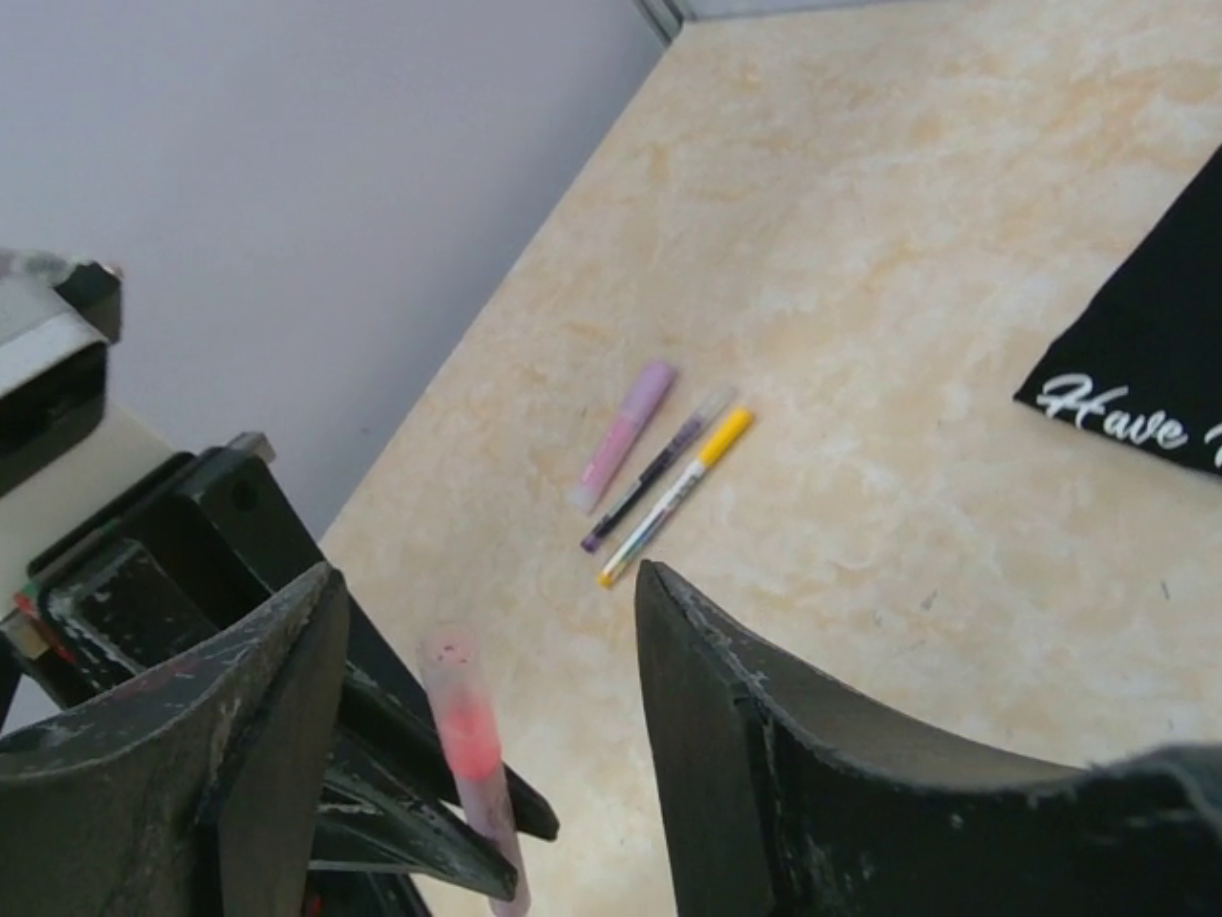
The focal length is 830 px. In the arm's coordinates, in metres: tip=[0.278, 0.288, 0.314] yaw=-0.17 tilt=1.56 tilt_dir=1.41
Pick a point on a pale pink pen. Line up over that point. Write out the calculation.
Pale pink pen: pixel (449, 667)
Spot straight below the gripper: (965, 887)
Offset right in the picture ≈ -0.021 m
Offset up in the picture ≈ -0.006 m (measured in the arm's xy plane; from this camera angle, the point appears above the landing spot)
Picture right, in the arm's axes = (cos(yaw), sin(yaw)) = (cos(-0.17), sin(-0.17)) = (0.986, -0.169)
Picture up, in the arm's axes = (-sin(yaw), cos(yaw)) = (0.169, 0.986)
Move = offset right * picture right + offset up * picture up = -0.021 * (0.986, -0.169) + (-0.006) * (0.169, 0.986) = (-0.022, -0.002) m
Goal = tip + move = (0.278, 0.288) + (-0.022, -0.002) = (0.256, 0.286) m
Length of the move = sqrt((-0.022)^2 + (-0.002)^2) = 0.022 m
Lined up before moving (within 0.02 m)? 0.022 >= 0.02, so no
